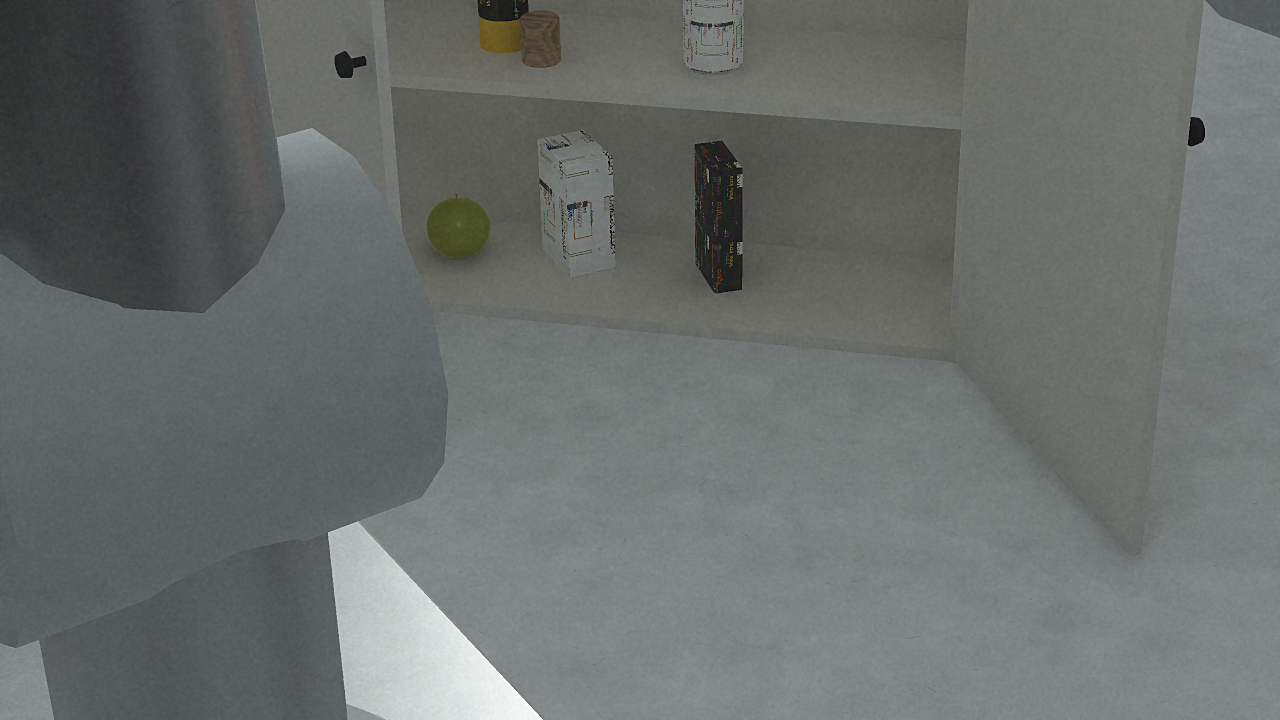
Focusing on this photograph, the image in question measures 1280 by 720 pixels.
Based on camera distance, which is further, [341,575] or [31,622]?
[341,575]

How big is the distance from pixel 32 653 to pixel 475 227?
209.1 centimetres

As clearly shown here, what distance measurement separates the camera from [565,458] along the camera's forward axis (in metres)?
2.415

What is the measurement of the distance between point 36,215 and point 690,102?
81.75 inches

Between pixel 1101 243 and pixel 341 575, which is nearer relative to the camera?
pixel 341 575

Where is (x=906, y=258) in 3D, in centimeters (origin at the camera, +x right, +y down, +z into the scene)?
(33.8, -12.9, 278.5)

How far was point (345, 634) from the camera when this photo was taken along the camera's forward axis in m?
0.699

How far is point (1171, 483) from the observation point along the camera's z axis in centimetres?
234.8

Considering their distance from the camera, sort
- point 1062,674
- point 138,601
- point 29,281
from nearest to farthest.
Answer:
point 29,281
point 138,601
point 1062,674

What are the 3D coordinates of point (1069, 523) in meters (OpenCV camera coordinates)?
(0.447, 0.170, 2.285)

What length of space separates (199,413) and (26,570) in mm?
47

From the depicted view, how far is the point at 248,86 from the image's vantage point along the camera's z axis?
0.463 metres

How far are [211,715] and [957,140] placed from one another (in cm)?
226.9

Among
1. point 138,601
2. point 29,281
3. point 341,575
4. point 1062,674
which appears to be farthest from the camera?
point 1062,674

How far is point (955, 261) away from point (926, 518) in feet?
1.185

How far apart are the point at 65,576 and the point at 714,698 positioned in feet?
5.316

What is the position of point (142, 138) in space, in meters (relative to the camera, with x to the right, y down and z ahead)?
(-0.101, -0.045, 0.445)

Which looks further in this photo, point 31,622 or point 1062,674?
point 1062,674

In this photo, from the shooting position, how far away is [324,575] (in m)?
0.523

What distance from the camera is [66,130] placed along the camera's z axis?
440mm

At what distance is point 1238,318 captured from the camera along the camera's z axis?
8.740 ft

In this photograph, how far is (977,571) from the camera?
2.214 meters

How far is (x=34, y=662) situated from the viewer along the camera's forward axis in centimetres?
69.0
